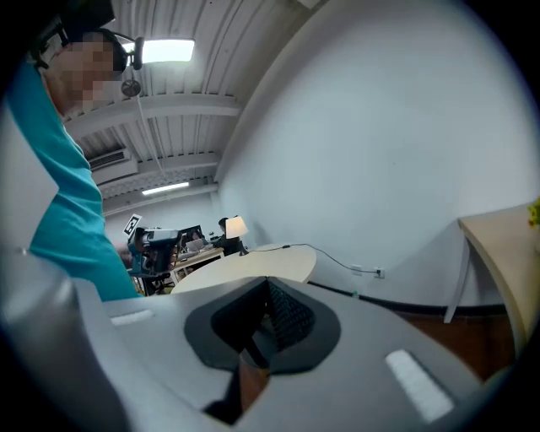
1. I want to know how far pixel (x=183, y=123) is from the camera.
205 centimetres
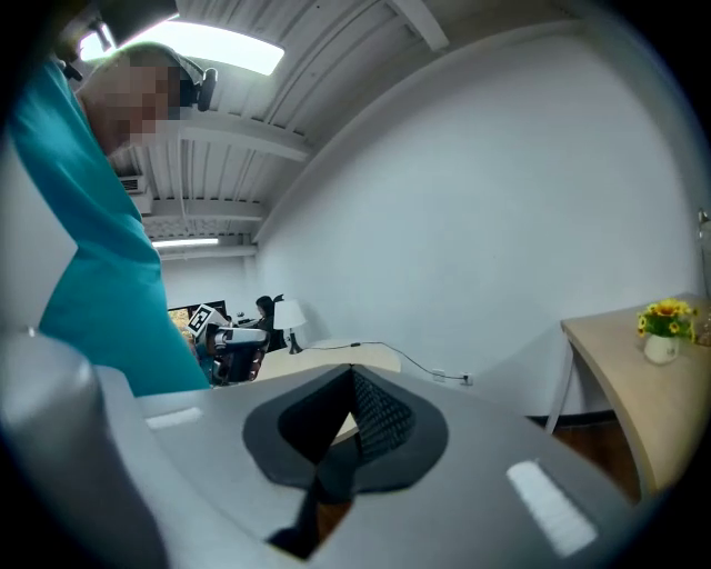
2. I want to know how far pixel (x=251, y=415) is from the camera.
6 centimetres
